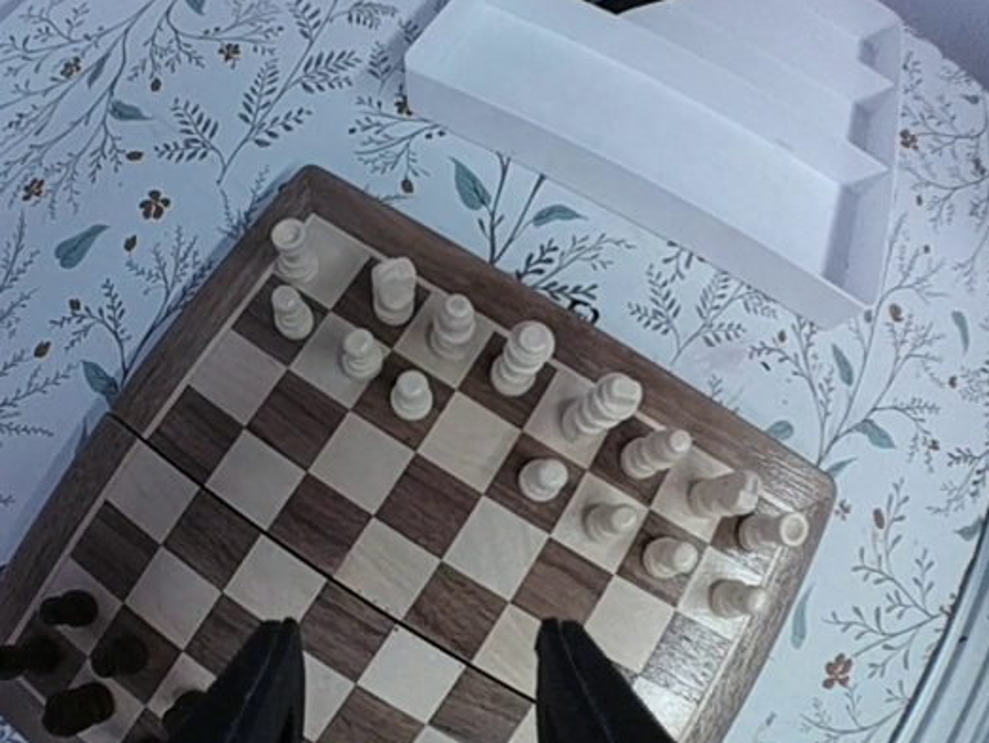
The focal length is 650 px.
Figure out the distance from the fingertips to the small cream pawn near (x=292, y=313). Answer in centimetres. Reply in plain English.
Straight-line range from the fingertips to the small cream pawn near (x=292, y=313): 16.4 cm.
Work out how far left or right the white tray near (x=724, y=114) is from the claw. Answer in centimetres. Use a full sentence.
Measured left/right from the fingertips, the white tray near (x=724, y=114) sits 17.7 cm to the right.
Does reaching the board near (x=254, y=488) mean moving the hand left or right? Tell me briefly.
Measured against the claw, the board near (x=254, y=488) lies left.
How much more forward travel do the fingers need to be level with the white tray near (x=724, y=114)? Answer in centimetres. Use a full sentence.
Along where the gripper points, the separation between its tips and the white tray near (x=724, y=114) is 29.4 cm.
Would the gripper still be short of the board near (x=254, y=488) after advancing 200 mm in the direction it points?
No.
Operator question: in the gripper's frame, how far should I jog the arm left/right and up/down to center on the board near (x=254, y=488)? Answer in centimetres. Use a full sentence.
The gripper should go 6.4 cm to the left and 7.3 cm down.
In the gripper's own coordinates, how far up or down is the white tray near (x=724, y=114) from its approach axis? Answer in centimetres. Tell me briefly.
Go 5.2 cm up.
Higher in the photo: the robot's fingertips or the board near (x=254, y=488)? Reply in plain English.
In the photo, the board near (x=254, y=488) appears higher than the robot's fingertips.
